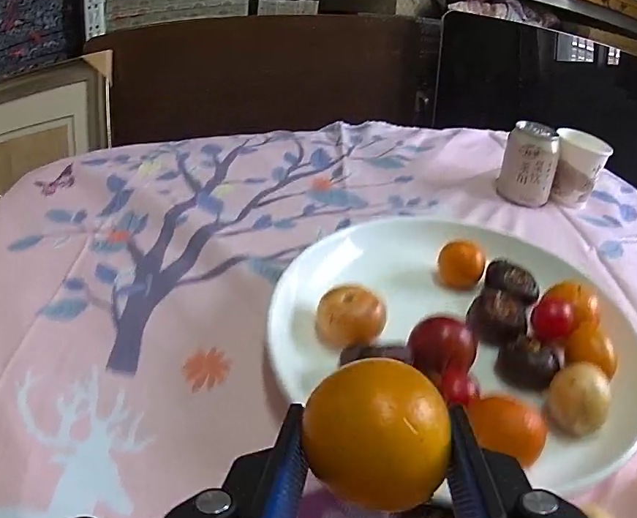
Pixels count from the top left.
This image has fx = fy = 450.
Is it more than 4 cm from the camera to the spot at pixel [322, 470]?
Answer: yes
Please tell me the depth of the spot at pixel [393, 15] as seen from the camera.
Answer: 110.4 cm
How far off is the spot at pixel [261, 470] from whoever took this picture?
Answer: 9.0 cm
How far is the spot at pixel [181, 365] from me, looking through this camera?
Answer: 28.1 cm
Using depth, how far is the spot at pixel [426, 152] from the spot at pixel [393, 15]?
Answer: 73.7 cm
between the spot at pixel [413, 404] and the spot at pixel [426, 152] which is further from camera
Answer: the spot at pixel [426, 152]
